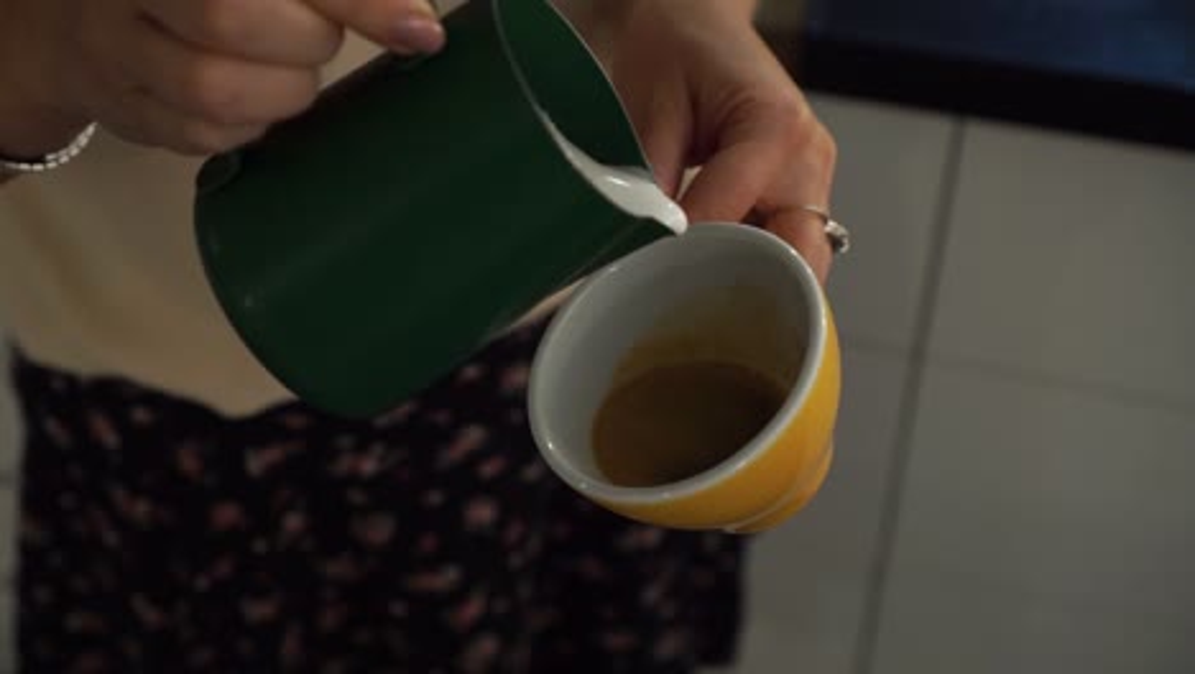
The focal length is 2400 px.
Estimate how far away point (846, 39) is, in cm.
99.7
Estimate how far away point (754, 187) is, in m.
0.755
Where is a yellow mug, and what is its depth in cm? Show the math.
Position in the image: (685, 328)
Edges: (532, 374), (838, 371)
Size in the image = sqrt((838 - 532)**2 + (374 - 371)**2) = 306 px
Actual size ~ 9.3 cm
Depth = focal length * actual size / size in the image = 2400 * 9.3 / 306 = 72.9 cm
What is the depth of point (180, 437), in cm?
92.0
